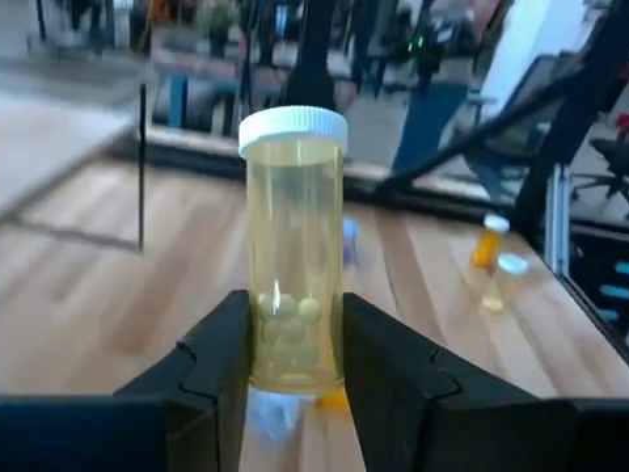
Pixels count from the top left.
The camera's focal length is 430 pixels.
Could you tell me the width of the yellow bottle at (292, 262) in millimeters? Number only.
24
What would the yellow bottle at (292, 262) measure tip to tip in millimeters? Number only.
65
The yellow bottle at (292, 262) is how far from the camera in millimeters? Number only.
108
